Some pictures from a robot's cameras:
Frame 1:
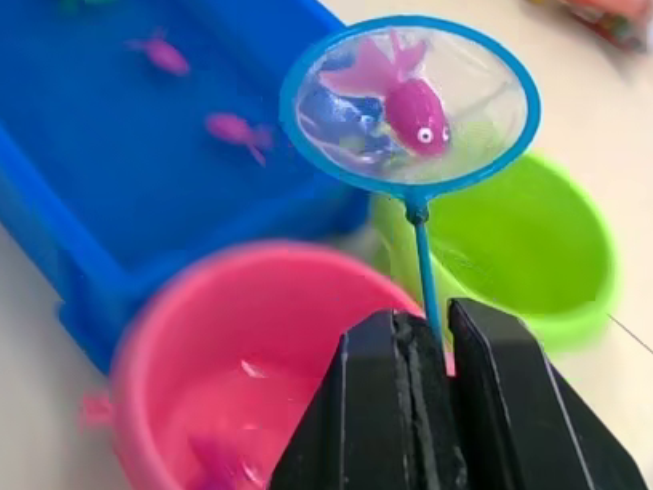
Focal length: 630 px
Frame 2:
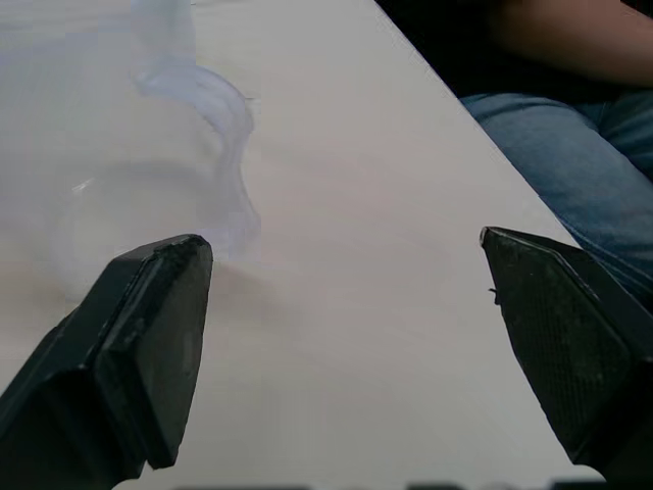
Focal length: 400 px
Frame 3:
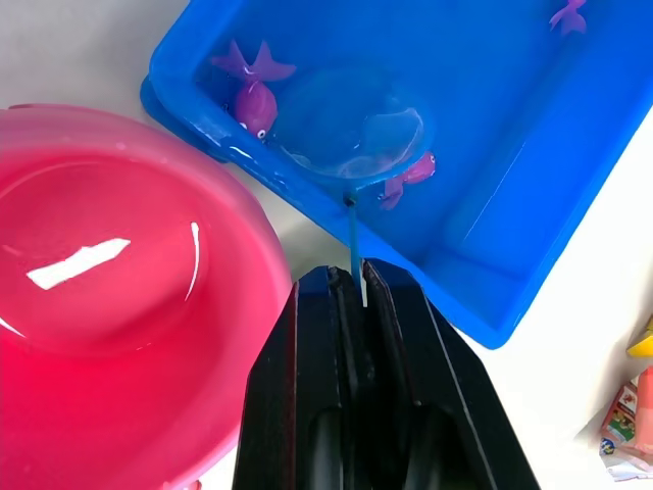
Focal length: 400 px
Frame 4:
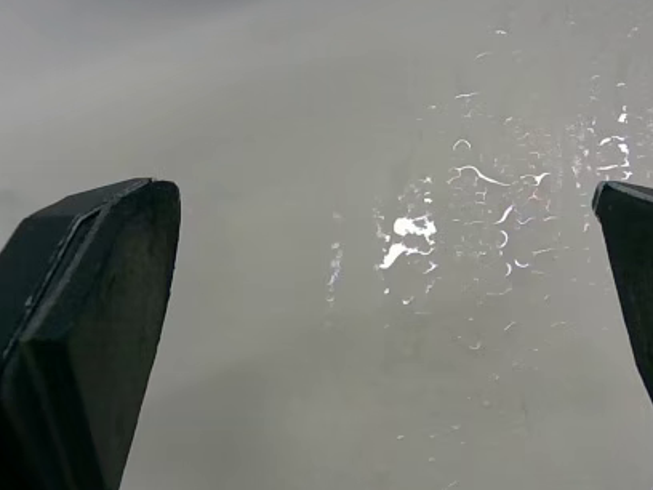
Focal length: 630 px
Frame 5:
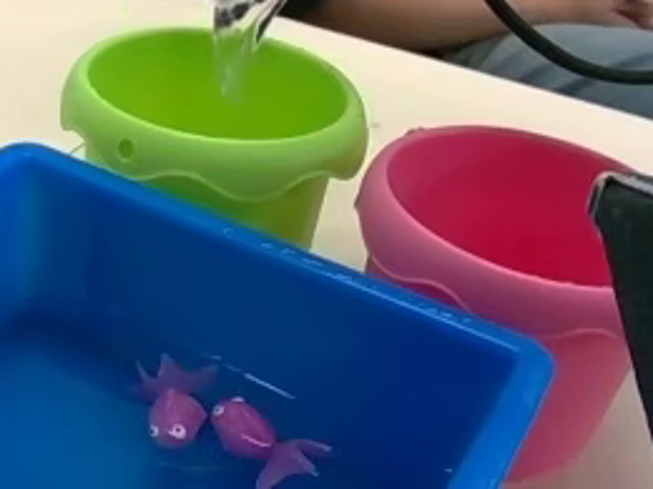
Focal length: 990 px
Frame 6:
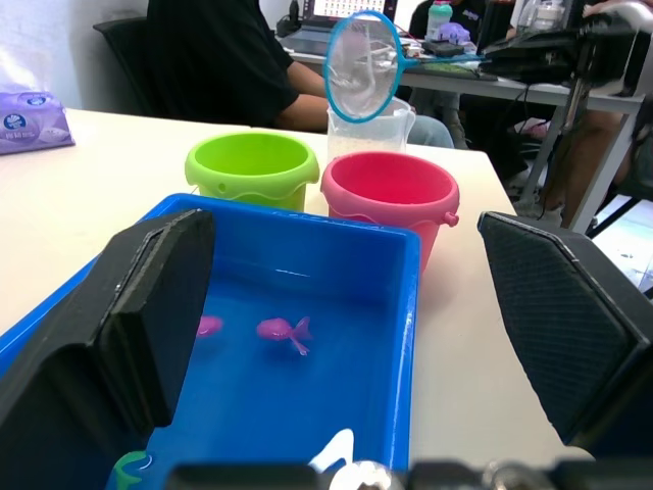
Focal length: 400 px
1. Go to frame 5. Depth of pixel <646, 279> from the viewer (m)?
0.094
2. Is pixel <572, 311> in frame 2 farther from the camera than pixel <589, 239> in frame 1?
No.
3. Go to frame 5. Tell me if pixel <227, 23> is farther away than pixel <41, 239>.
Yes.
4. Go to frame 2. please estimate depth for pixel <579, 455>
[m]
0.064
